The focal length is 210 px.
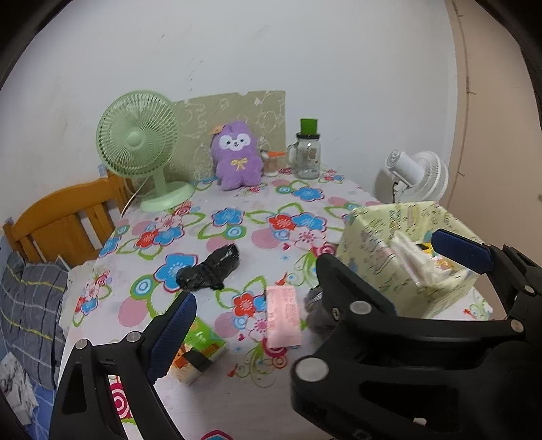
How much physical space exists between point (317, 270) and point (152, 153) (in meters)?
0.462

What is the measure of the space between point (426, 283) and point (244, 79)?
69.6cm

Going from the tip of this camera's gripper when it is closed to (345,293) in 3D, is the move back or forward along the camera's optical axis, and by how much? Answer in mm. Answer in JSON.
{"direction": "back", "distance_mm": 53}

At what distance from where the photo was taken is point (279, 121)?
62.7cm

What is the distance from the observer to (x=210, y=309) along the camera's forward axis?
0.261 metres

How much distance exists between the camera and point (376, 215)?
27.3 cm

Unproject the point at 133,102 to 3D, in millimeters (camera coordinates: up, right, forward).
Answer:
(289, -302, 304)

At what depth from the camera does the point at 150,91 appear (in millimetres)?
311

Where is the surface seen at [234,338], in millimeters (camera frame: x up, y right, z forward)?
(-122, -46, 226)

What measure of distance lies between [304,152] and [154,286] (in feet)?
1.696

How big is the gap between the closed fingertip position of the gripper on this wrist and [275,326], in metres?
0.123

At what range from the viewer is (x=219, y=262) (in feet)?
0.964

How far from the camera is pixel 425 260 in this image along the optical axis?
0.700 ft

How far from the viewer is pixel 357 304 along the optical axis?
6.4 cm

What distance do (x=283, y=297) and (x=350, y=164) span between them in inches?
28.08

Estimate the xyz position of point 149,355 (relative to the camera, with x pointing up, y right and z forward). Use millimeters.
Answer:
(-47, -49, 62)

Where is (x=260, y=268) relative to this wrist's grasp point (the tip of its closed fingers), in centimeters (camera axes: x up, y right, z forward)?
(-1.5, -2.0, 19.1)

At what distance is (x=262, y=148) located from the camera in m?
0.668

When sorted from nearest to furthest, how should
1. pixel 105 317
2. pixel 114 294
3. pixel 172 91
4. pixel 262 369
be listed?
pixel 262 369 < pixel 105 317 < pixel 114 294 < pixel 172 91

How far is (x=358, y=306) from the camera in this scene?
0.206 feet

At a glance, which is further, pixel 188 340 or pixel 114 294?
pixel 114 294

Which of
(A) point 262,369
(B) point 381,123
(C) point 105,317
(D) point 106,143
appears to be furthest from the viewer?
(B) point 381,123

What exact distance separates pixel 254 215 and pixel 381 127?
70.6cm

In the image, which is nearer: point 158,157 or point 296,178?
point 158,157

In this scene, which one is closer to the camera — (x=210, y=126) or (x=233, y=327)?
(x=233, y=327)

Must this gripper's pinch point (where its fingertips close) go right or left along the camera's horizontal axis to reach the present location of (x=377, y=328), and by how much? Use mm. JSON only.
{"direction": "right", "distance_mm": 31}

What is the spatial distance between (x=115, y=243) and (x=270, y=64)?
2.247 feet
